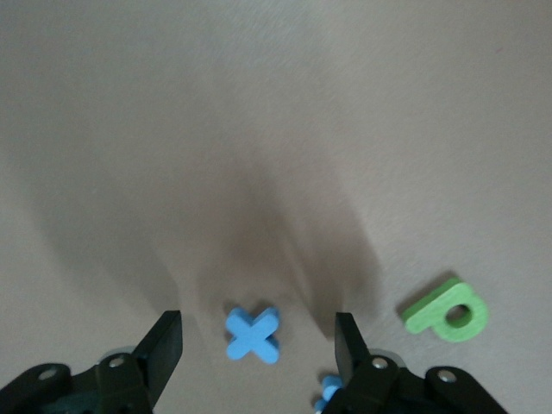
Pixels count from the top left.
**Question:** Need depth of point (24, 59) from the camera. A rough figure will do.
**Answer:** That's 15 cm.

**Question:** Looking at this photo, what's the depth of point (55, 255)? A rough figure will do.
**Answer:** About 16 cm from the camera.

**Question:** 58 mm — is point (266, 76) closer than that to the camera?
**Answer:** No.

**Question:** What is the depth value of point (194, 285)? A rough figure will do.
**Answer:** It's roughly 16 cm from the lens.

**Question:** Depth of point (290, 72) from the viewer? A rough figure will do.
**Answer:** The camera is 14 cm from point (290, 72).

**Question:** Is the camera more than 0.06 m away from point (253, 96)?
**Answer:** Yes.

